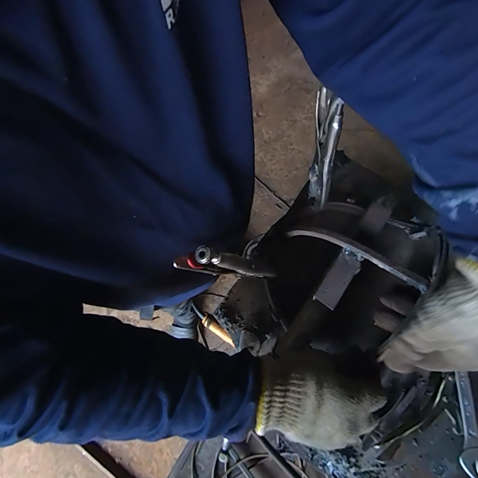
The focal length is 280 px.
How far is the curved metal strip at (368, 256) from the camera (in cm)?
34.0
